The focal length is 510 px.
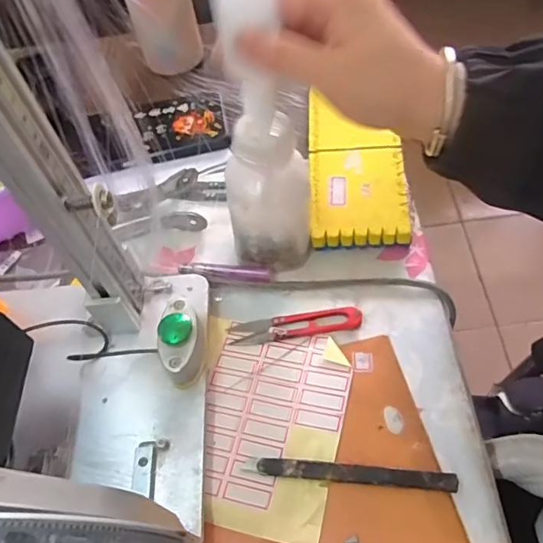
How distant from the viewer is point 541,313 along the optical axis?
4.231ft

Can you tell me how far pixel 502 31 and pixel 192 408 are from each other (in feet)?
6.29

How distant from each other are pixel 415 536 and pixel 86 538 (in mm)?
220

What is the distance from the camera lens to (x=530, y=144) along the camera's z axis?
0.29 m

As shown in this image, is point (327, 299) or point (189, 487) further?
point (327, 299)

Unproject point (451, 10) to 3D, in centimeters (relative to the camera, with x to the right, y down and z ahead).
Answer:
(61.8, -87.6, 182.5)

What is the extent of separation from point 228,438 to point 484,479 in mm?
173

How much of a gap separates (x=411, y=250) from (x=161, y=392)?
231mm

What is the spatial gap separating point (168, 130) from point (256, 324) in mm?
234

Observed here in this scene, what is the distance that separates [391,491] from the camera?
30.6cm

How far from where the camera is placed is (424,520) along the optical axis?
295mm

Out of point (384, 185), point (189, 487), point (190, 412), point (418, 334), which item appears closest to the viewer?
point (189, 487)

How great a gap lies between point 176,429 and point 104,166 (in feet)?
0.97

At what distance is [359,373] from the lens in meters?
0.36

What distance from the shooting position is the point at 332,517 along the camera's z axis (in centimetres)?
30.5

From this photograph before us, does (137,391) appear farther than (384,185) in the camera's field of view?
No

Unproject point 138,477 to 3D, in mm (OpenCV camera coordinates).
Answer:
(-84, 133, 311)

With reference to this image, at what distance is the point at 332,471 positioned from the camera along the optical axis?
317 millimetres

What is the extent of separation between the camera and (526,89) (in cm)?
28.4

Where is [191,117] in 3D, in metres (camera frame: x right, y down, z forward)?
(-0.078, -0.149, 0.528)

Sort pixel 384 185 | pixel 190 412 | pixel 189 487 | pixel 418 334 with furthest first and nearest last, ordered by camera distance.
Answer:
pixel 384 185, pixel 418 334, pixel 190 412, pixel 189 487

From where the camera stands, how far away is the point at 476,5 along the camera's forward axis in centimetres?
180.3
